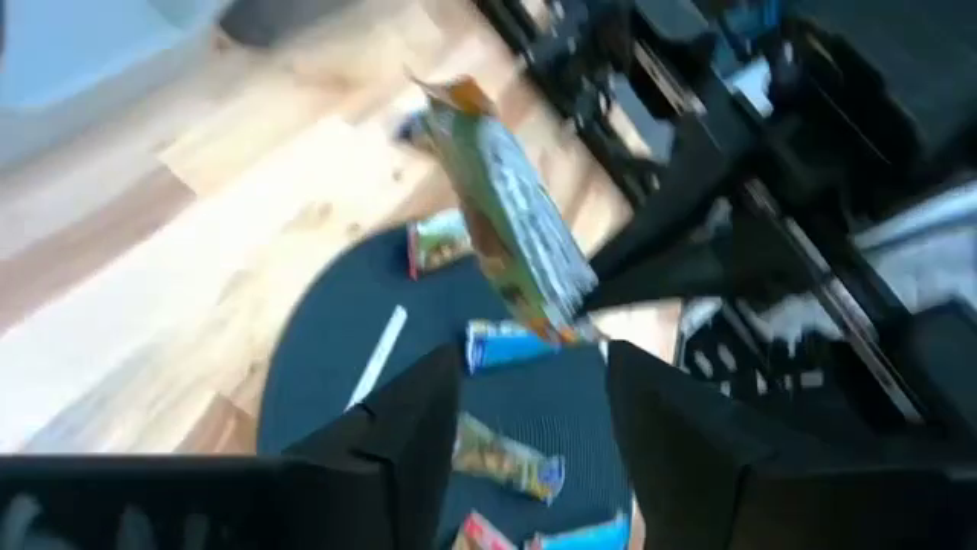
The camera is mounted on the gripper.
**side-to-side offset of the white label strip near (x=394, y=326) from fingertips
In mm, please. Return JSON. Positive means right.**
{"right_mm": -86}

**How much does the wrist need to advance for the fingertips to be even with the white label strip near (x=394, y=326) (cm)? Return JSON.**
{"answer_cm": 25.0}

